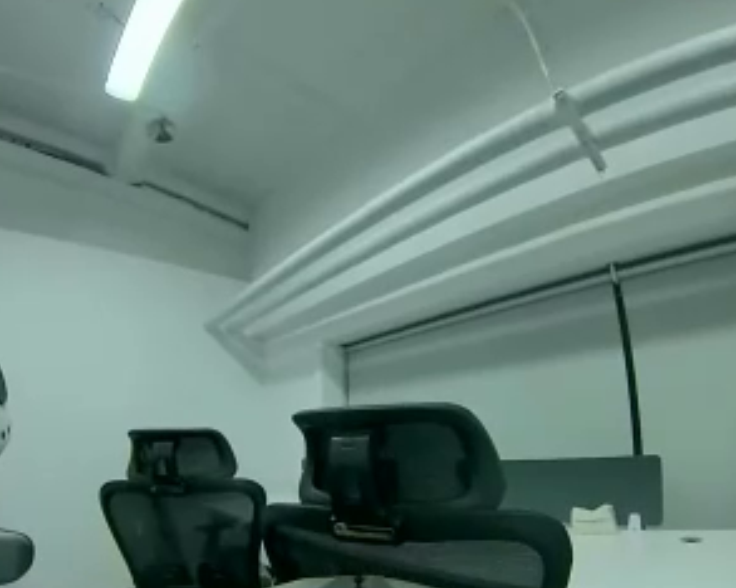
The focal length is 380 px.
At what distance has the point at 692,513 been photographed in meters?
0.981

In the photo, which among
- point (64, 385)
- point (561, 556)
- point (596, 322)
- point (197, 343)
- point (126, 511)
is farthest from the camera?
point (197, 343)

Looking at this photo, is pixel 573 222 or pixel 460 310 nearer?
pixel 573 222

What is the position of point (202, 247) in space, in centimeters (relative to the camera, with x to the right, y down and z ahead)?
(-133.3, -41.5, 302.0)

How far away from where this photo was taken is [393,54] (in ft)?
7.171

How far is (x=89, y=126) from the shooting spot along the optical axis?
2.453m

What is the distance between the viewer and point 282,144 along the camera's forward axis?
2.828 m

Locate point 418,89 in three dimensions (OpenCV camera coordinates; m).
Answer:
(0.299, -1.259, 2.304)

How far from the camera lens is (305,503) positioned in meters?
0.553

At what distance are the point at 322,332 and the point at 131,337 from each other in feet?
4.247

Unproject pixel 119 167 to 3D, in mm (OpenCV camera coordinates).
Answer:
(-1776, -1006, 2545)

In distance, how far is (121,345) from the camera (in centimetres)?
224.0

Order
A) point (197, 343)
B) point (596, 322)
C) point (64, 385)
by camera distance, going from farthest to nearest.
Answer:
point (197, 343), point (64, 385), point (596, 322)

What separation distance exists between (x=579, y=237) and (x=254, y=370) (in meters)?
2.420

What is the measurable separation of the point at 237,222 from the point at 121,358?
5.255 ft

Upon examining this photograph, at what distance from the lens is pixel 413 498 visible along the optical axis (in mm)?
462

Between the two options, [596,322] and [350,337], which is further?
[350,337]

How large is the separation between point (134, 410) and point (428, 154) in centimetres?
233.3

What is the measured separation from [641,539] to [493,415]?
0.919m

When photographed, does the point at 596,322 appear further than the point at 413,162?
No

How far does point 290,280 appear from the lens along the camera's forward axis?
2.265 meters

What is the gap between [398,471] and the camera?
47.2 centimetres

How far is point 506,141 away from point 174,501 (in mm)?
1483
